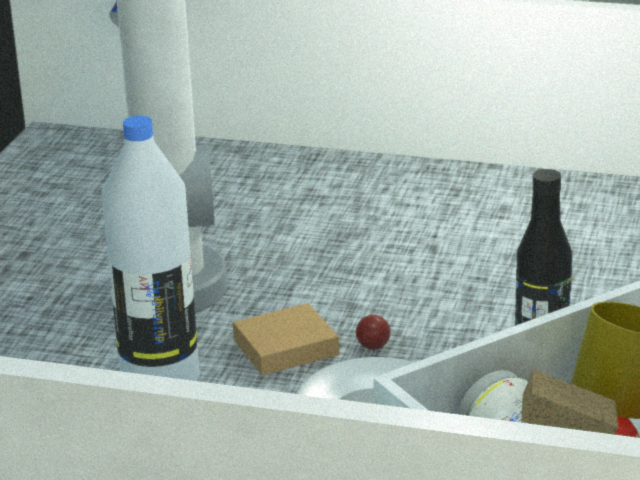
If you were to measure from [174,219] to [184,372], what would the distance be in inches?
7.37

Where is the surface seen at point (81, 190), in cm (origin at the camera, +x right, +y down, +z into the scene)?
(-32.2, -6.7, 239.1)

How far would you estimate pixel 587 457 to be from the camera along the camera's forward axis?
1.076m

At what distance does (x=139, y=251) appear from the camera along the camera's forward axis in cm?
185.0

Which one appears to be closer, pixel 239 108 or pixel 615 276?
pixel 615 276

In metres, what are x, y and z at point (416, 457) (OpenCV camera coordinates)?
(0.061, 0.136, 1.111)

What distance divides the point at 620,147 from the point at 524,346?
62.3 cm

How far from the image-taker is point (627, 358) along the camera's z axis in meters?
1.729

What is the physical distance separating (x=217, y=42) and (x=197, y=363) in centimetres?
64.1

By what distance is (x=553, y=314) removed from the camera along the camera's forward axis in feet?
6.007

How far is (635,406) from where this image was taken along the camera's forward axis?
5.722ft

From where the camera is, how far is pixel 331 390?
1920 millimetres

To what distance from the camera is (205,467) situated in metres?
1.162

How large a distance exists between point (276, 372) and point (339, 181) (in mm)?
480

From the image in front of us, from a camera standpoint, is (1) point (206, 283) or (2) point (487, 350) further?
(1) point (206, 283)

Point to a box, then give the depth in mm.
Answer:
(285,338), 1988 mm

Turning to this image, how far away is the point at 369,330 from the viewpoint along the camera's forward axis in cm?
198.5

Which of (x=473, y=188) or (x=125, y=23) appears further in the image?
(x=473, y=188)
